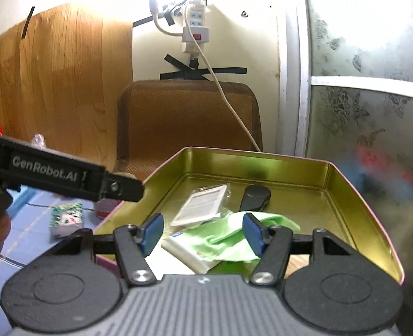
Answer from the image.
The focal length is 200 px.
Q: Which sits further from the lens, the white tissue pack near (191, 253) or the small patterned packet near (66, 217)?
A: The small patterned packet.
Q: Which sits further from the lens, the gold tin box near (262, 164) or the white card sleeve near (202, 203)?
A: The gold tin box.
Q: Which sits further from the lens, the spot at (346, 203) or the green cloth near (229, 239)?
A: The spot at (346, 203).
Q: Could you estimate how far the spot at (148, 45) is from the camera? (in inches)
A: Approx. 18.1 inches.
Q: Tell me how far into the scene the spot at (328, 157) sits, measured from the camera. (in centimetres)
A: Approx. 42.8 centimetres.
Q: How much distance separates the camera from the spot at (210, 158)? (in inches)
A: Approx. 16.3 inches.
